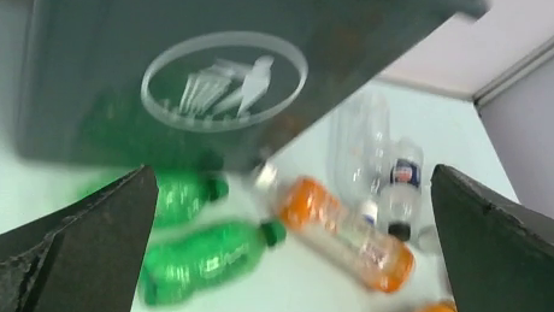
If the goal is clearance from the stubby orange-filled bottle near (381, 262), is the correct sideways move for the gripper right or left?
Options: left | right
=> left
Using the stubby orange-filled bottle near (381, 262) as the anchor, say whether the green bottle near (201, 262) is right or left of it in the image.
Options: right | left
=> left
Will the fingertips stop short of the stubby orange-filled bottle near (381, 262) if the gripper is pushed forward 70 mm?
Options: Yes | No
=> Yes
